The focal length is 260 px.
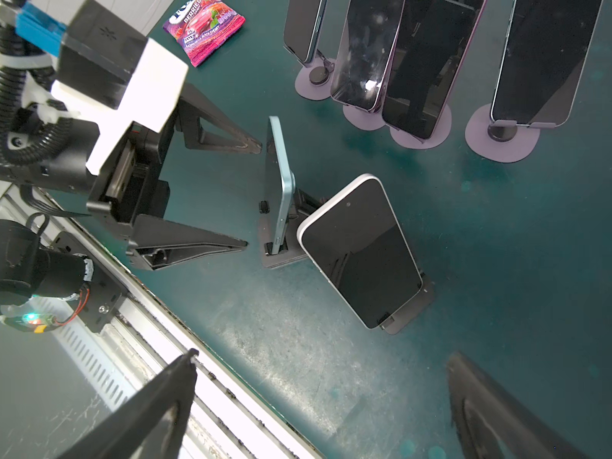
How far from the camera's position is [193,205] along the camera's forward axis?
1.423ft

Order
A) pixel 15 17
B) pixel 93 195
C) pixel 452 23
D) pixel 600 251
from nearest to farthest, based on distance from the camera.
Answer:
pixel 15 17, pixel 93 195, pixel 452 23, pixel 600 251

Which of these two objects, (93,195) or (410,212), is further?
(410,212)

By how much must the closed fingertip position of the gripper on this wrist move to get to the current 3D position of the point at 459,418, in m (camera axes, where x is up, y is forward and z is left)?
(-0.011, -0.011, -0.046)

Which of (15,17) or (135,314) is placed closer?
(15,17)

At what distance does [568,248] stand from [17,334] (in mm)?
794

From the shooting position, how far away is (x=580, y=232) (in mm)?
267

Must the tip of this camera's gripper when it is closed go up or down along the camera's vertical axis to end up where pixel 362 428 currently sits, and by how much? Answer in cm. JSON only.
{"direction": "down", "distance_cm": 15.4}

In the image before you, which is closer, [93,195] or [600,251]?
[93,195]

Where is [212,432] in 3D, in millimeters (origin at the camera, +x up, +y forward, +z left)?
(-230, 327, 111)

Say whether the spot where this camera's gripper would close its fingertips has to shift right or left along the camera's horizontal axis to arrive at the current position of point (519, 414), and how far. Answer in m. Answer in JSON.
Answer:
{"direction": "right", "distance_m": 0.050}

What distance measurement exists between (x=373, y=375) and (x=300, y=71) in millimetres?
454

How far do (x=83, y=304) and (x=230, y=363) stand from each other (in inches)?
10.28

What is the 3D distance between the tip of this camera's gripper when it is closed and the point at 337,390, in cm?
24.1

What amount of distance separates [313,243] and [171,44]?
63.3 centimetres

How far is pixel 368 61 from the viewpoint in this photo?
1.017ft

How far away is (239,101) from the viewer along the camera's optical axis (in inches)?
18.52

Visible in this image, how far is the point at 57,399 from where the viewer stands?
0.401m

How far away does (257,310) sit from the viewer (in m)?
0.354

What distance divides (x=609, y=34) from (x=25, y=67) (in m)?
0.599

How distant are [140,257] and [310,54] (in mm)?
326

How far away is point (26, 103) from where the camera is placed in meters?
0.154

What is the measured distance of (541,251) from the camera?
0.897 ft

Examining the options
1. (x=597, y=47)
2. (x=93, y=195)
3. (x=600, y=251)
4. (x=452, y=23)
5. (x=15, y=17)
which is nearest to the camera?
(x=15, y=17)

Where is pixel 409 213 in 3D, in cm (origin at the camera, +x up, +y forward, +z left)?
(2.0, 32.8, -13.7)

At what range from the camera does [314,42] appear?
34.8 cm

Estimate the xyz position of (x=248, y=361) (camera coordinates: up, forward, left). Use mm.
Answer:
(-156, 338, 71)
